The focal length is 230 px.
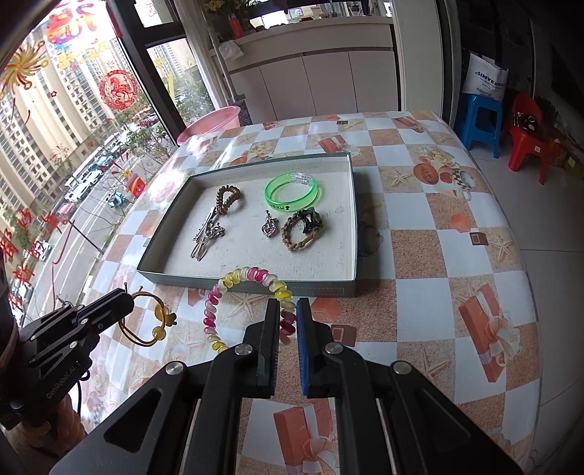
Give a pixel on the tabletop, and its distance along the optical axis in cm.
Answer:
(420,256), 21.8 cm

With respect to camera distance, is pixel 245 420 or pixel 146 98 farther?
pixel 146 98

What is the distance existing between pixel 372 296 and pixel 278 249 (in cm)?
12.2

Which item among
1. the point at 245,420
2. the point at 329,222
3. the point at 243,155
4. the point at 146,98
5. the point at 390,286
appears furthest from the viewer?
the point at 146,98

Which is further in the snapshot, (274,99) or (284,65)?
(274,99)

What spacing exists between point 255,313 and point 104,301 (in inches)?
6.01

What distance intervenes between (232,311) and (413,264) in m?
0.207

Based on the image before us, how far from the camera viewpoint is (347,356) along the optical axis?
75 millimetres

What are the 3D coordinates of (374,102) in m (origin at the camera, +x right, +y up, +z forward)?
(0.585, 0.974, 1.166)

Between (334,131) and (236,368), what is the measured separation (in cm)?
46.6

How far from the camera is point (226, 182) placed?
0.385 m

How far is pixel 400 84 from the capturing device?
99.8cm

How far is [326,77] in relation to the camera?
1.097m

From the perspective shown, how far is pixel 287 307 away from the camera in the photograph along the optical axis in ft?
0.417

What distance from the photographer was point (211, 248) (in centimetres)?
30.0

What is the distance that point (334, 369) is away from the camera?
0.242 ft

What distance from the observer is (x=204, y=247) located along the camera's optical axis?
30.5 cm

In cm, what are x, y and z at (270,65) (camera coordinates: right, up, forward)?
(-10.1, 117.7, 107.8)
